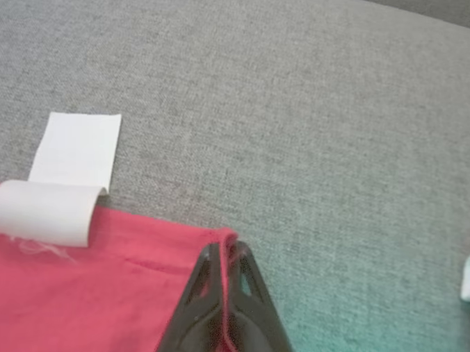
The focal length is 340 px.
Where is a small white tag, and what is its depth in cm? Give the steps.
Pixel: (73, 160)
Endpoints: (41, 142), (114, 154)
Size in pixels = sqrt((114 - 41)^2 + (154 - 142)^2) = 74 px
True size: about 2.6 cm
Depth = focal length * true size / size in pixels = 340 * 2.6 / 74 = 11.9 cm
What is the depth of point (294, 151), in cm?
12.5
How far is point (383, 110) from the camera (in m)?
0.140
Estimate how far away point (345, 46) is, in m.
0.162
